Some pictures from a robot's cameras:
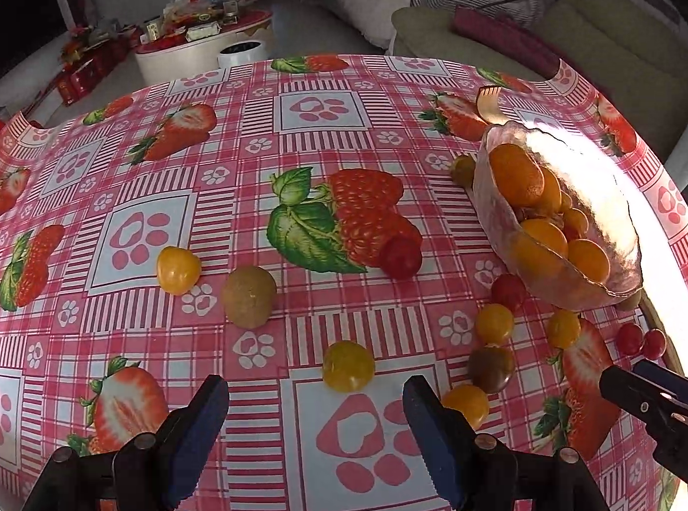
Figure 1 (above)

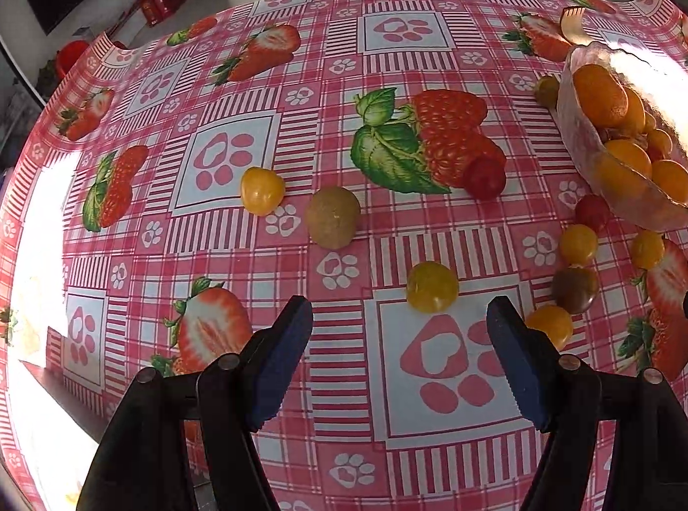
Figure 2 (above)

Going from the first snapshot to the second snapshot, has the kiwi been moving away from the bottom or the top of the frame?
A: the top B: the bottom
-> B
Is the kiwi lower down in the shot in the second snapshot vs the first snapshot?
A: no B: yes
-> A
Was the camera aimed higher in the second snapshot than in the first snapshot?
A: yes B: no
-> B
